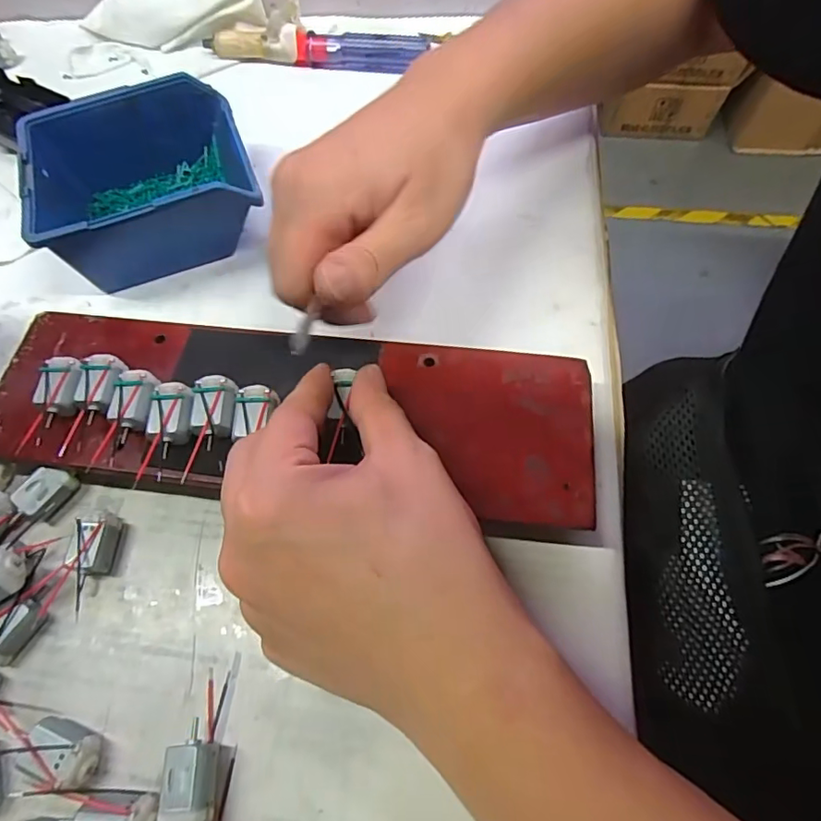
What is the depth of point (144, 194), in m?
0.302
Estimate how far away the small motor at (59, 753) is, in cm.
21.4
